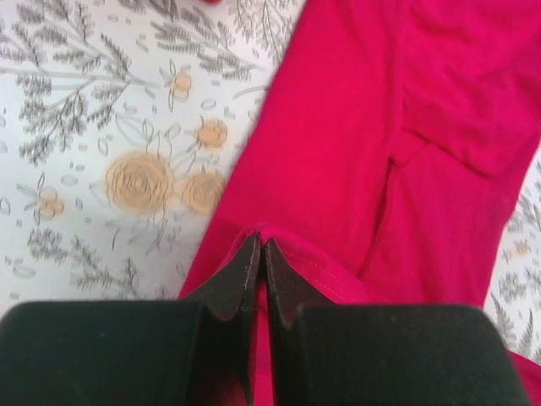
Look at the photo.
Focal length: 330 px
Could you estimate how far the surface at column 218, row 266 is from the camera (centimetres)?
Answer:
20.1cm.
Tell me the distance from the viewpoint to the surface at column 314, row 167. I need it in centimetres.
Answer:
22.0cm.
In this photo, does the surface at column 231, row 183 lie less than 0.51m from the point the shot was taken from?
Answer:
Yes.
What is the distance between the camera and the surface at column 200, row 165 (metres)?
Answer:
0.214m.
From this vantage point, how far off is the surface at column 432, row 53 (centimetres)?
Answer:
25.1cm.
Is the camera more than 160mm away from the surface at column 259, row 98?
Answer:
Yes.
